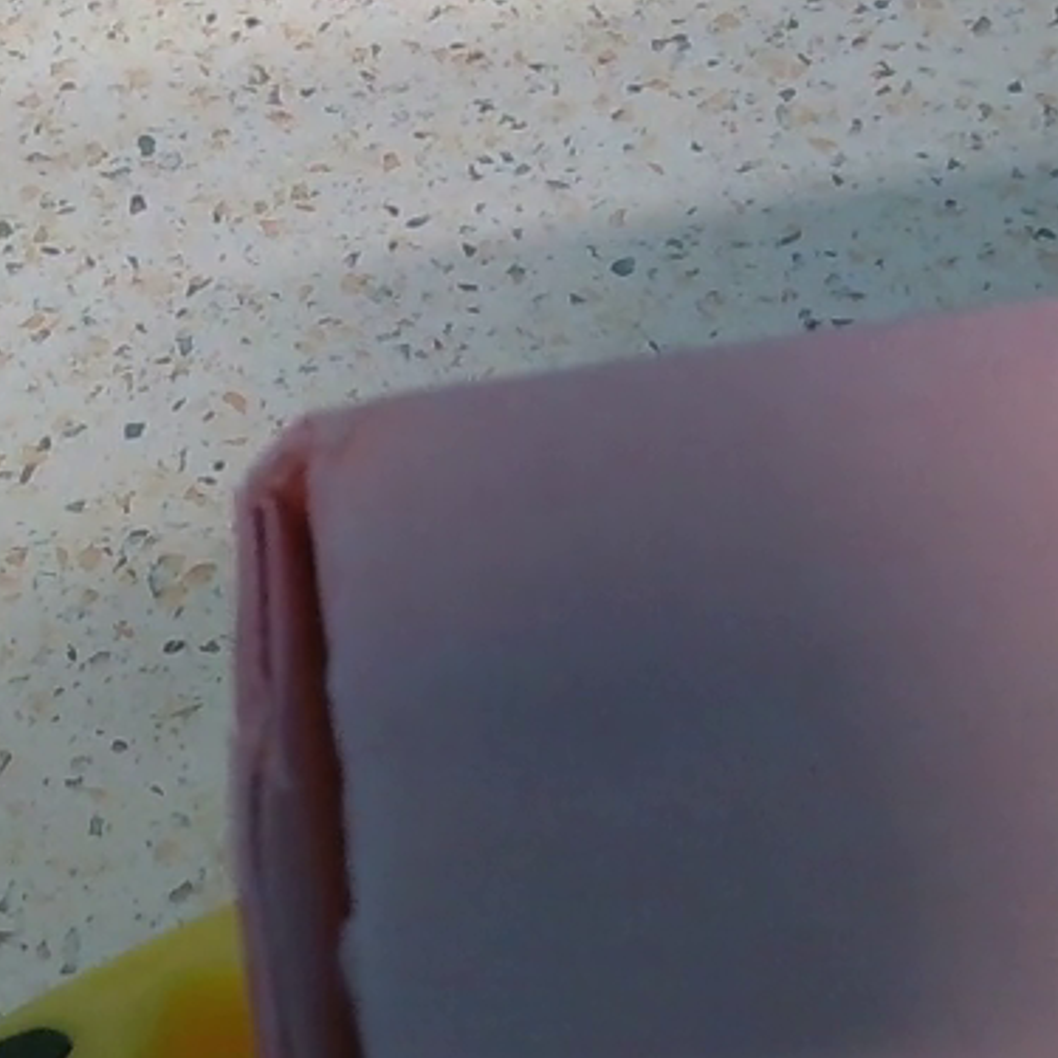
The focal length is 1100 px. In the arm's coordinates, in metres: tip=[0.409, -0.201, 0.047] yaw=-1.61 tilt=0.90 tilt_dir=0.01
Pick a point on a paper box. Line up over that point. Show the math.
Paper box: pixel (802, 743)
Going straight down, the gripper lands at: (449, 918)
Gap right in the image ≈ 0.015 m
Gap up in the image ≈ 0.001 m
Image right, in the arm's axes = (cos(yaw), sin(yaw)) = (cos(-1.61), sin(-1.61)) = (-0.039, -0.999)
Image up, in the arm's axes = (-sin(yaw), cos(yaw)) = (0.999, -0.039)
Move = gap right × image right + gap up × image up = 0.015 × (-0.039, -0.999) + 0.001 × (0.999, -0.039) = (0.000, -0.015) m
Target = tip + move = (0.409, -0.201) + (0.000, -0.015) = (0.409, -0.216) m
Length of the move = √(0.000² + (-0.015)²) = 0.015 m
Lined up to begin with (within 0.02 m)? 0.015 < 0.02, so yes
